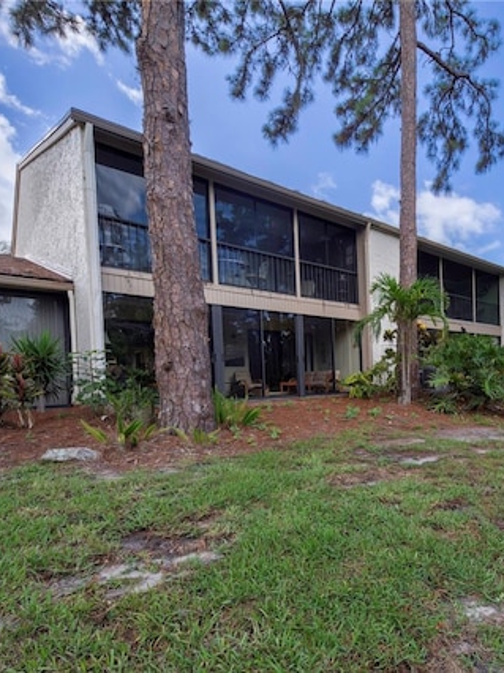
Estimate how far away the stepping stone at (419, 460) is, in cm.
357.6
